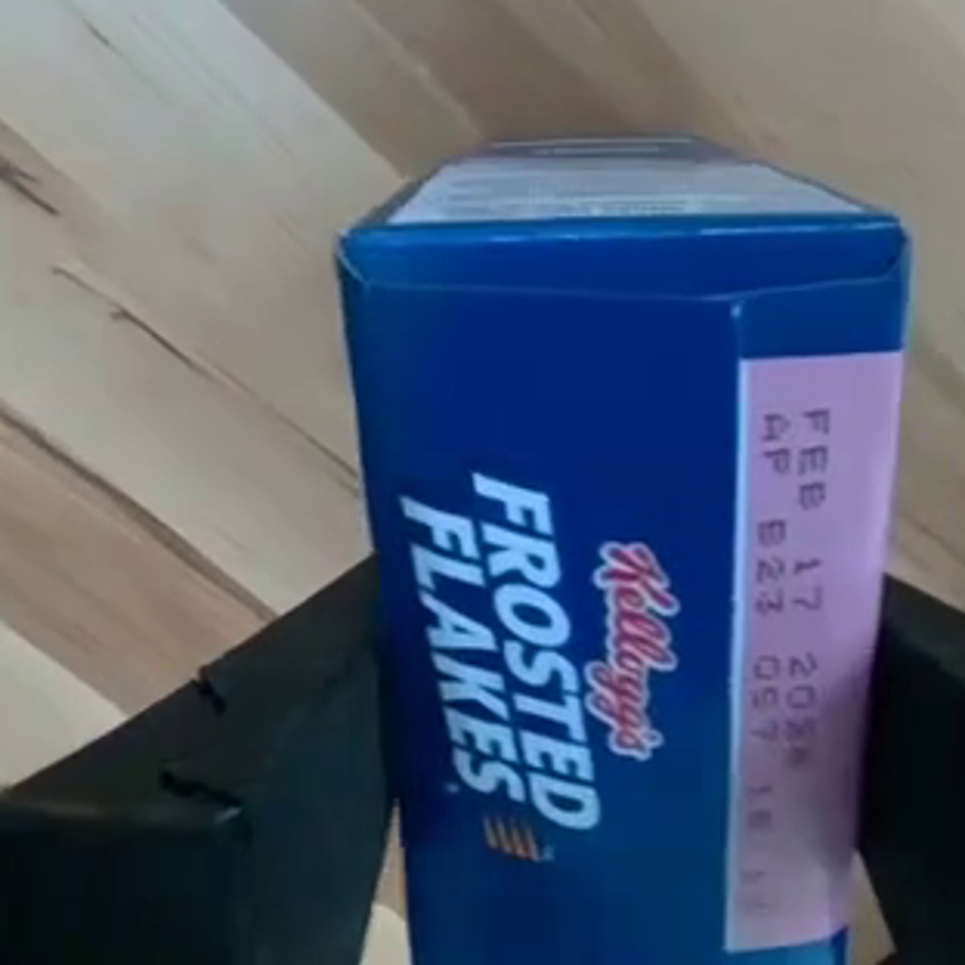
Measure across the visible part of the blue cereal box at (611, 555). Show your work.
Physical size: about 3.9 cm
Endpoints: (381, 555), (883, 555)
Size in the image = 883 - 381 = 502 px
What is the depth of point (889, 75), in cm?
18.4
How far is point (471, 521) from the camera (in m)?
0.076
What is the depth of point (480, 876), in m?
0.086
